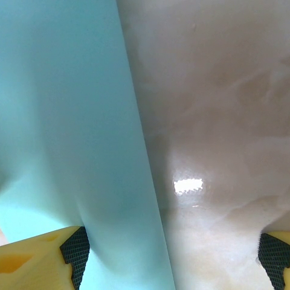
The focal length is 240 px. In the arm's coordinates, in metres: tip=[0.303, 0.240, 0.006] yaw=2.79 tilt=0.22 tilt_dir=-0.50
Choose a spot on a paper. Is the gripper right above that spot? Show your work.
Paper: pixel (55, 121)
Where the gripper would land: (178, 234)
Error right in the picture ≈ -0.041 m
Error up in the picture ≈ 0.047 m
Picture right, in the arm's axes = (cos(yaw), sin(yaw)) = (cos(2.79), sin(2.79)) = (-0.939, 0.344)
Picture up, in the arm's axes = (-sin(yaw), cos(yaw)) = (-0.344, -0.939)
Move = error right · picture right + error up · picture up = -0.041 · (-0.939, 0.344) + 0.047 · (-0.344, -0.939) = (0.022, -0.058) m
Target = tip + move = (0.303, 0.240) + (0.022, -0.058) = (0.325, 0.182) m
Length of the move = √(0.022² + (-0.058)²) = 0.062 m
Lined up (within 0.02 m)? 0.062 ≥ 0.02, so no
